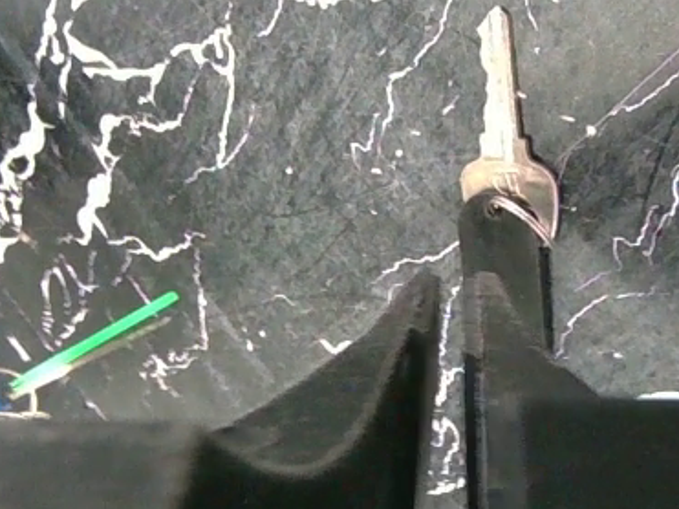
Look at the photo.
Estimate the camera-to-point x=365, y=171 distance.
20.2cm, roughly.

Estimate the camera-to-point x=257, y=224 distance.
23.5cm, roughly.

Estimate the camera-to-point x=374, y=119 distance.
19.4cm, roughly.

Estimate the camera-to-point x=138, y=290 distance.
28.6cm, roughly.

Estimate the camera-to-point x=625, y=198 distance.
15.9cm, roughly.

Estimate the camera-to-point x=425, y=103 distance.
18.2cm, roughly.

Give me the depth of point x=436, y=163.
The camera is 18.7cm from point x=436, y=163.

